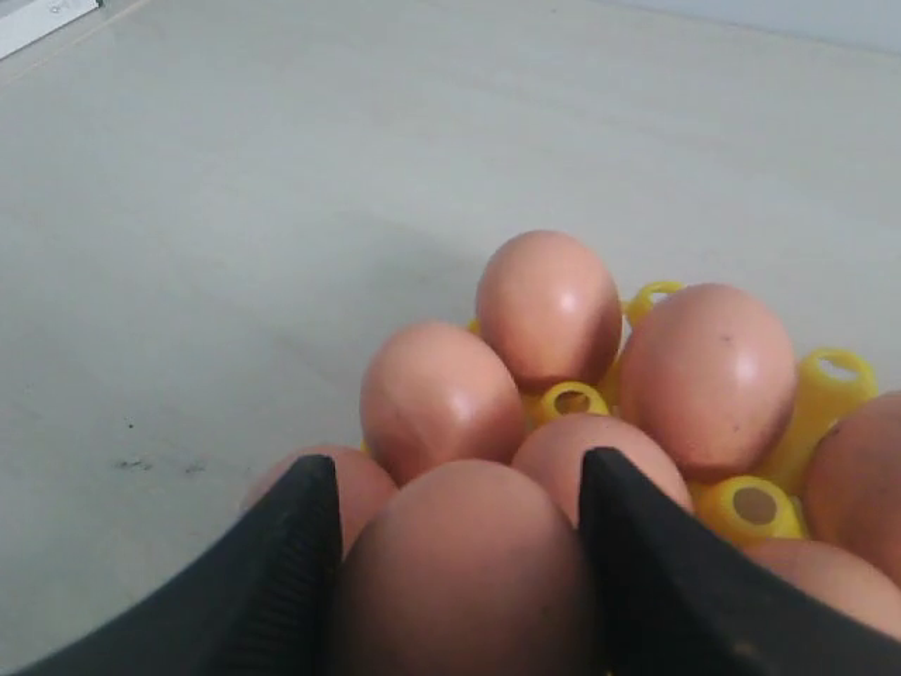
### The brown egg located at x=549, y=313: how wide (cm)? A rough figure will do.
It's about 4 centimeters across.

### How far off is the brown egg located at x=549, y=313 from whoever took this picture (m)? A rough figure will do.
I'd estimate 0.18 meters.

